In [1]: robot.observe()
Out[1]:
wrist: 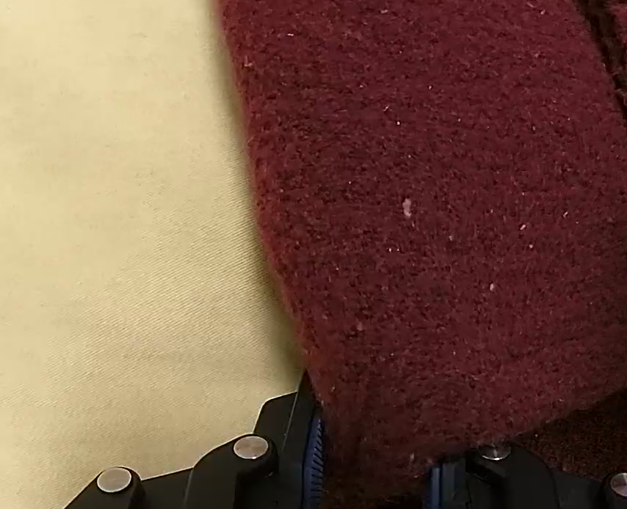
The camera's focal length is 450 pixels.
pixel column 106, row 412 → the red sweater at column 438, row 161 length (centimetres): 9.3
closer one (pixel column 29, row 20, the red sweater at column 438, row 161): red sweater at column 438, row 161
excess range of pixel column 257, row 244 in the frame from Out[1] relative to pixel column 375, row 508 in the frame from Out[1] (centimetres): 2.3
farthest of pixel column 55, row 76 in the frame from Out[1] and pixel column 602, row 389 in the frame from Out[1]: pixel column 55, row 76 in the frame from Out[1]
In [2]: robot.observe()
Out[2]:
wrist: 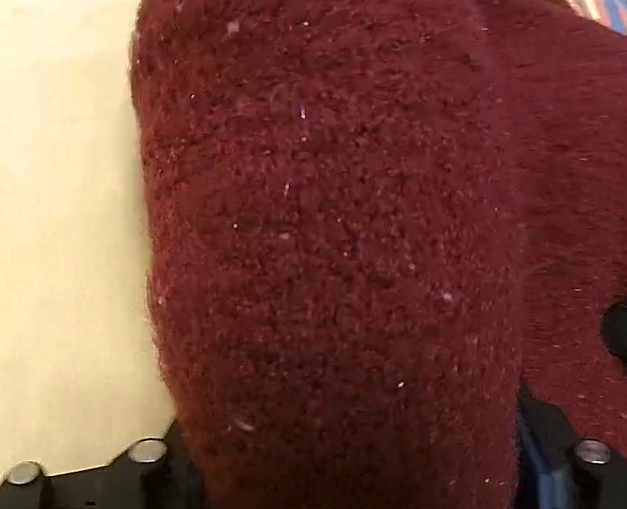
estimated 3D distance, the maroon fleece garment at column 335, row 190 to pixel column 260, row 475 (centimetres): 4.9
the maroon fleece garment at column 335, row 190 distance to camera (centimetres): 7.2
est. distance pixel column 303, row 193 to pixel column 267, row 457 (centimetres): 4.4
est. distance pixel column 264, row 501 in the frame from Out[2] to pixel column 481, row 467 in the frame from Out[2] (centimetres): 3.8
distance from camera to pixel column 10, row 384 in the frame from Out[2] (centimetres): 12.5
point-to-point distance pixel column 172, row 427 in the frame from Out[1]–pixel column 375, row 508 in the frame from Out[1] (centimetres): 4.6
